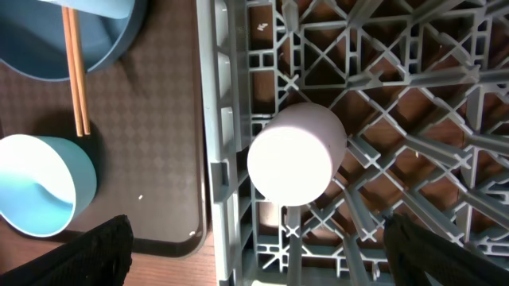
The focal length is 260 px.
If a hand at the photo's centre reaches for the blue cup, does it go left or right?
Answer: left
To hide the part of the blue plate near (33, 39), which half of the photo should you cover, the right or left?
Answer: left
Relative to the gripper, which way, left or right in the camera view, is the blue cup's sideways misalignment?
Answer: left
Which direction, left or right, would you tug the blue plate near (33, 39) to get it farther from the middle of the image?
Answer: left
